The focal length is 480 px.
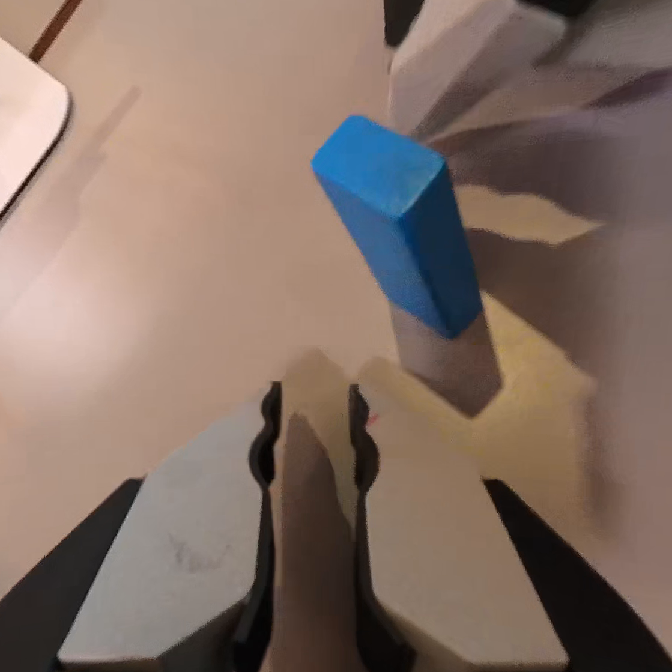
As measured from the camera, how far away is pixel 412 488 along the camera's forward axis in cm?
8.9

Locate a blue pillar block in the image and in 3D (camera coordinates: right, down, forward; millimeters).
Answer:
[396, 227], at (12, -20, 105)

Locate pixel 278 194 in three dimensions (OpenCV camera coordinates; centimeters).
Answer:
(-2.3, -5.3, 20.7)

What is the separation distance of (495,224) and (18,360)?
0.223 m

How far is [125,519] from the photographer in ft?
0.259

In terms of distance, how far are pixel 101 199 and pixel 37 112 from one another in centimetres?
10.1

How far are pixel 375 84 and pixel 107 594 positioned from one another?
0.200 meters

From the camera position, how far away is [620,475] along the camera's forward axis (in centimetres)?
11.9

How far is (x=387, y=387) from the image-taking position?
15.3cm

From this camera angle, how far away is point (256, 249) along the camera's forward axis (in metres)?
0.200

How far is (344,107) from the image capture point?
21.1cm

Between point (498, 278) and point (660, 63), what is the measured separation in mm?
57

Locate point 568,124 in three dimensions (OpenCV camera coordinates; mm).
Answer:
(71, -61, 168)

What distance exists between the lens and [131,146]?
0.860 ft

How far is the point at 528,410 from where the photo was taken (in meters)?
0.134
